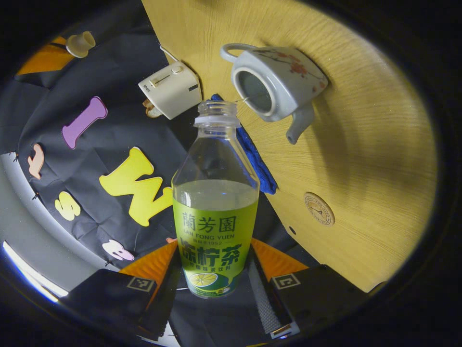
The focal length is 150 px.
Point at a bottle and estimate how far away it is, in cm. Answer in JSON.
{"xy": [214, 182], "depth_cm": 8.8}
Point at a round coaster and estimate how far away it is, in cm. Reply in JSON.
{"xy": [317, 206], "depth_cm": 27.2}
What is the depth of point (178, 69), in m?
0.30
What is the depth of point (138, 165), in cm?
58.0
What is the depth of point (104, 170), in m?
0.57
